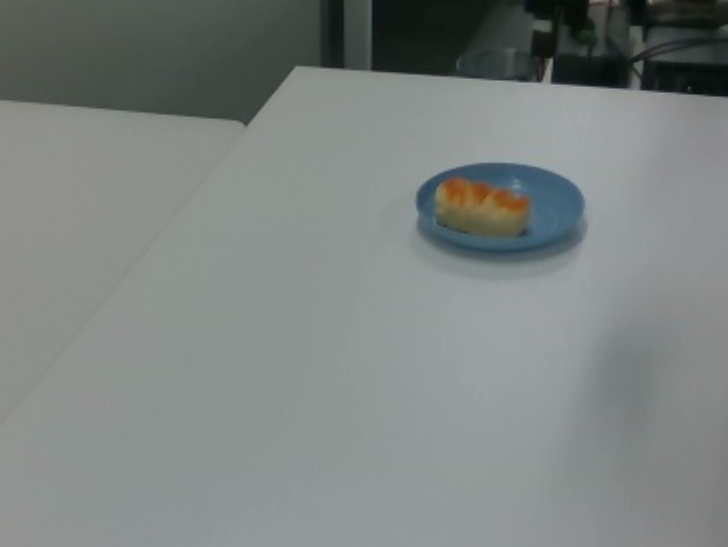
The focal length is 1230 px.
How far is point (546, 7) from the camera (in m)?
1.072
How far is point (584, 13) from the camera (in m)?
1.173
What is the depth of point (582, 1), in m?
1.168
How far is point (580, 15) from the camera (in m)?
1.176
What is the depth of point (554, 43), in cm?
110.8
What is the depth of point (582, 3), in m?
1.169
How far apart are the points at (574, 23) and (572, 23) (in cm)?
0.2
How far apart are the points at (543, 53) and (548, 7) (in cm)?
5.3
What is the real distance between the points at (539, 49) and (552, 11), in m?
0.048
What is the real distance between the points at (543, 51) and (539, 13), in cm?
4.4
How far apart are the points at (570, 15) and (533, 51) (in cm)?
9.8
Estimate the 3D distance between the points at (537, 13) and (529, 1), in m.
0.013
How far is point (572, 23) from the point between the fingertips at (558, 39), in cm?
4.4
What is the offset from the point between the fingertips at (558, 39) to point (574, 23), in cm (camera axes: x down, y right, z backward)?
-2.4, 2.3, -2.9
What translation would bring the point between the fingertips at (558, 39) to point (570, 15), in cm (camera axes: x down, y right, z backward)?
-3.1, 1.9, -2.7
